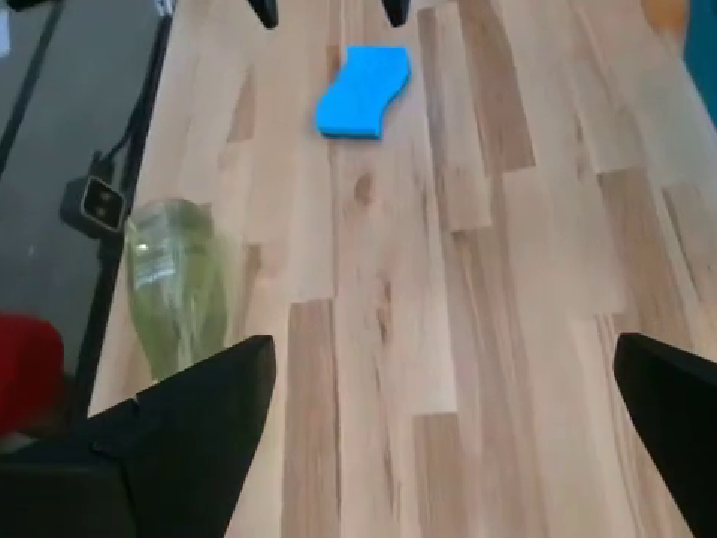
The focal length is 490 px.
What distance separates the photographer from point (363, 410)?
1.166ft

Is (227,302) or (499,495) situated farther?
(227,302)

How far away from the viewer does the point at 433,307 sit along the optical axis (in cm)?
37.1

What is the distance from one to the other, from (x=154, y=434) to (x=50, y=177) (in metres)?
2.082

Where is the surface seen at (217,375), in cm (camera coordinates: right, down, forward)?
(-2.3, 1.8, 8.4)

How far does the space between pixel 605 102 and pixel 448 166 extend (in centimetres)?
14.7

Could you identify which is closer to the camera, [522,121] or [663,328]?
[663,328]

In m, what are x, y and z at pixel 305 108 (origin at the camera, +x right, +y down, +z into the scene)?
(-0.053, -0.165, 0.504)

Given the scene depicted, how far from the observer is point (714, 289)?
0.310m

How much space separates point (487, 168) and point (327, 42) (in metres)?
0.253

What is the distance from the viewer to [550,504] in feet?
0.955

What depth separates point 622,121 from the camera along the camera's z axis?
38.6 cm

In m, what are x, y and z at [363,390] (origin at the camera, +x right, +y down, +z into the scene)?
(0.005, 0.090, 0.361)

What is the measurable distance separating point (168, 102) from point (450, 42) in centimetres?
32.5

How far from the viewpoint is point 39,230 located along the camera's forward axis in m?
1.717

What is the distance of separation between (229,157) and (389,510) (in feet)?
1.194

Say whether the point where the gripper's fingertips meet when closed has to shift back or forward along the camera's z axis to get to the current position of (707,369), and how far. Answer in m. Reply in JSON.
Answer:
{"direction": "back", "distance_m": 0.029}

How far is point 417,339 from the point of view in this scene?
36.5cm

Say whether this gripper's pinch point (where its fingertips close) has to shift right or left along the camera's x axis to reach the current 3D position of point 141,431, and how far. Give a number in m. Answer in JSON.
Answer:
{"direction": "left", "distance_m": 0.050}

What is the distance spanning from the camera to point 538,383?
32.3 cm

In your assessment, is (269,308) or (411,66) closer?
(269,308)

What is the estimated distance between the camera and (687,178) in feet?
1.140

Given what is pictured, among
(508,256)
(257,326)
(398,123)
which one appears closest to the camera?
(508,256)

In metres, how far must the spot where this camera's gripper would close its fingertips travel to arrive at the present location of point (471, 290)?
0.267

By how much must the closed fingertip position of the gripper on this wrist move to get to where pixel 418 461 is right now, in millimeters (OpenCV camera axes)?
(20, 113, 221)

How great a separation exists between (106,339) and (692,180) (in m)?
0.511

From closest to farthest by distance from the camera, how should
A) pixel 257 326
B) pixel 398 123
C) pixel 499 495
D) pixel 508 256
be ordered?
pixel 499 495, pixel 508 256, pixel 257 326, pixel 398 123
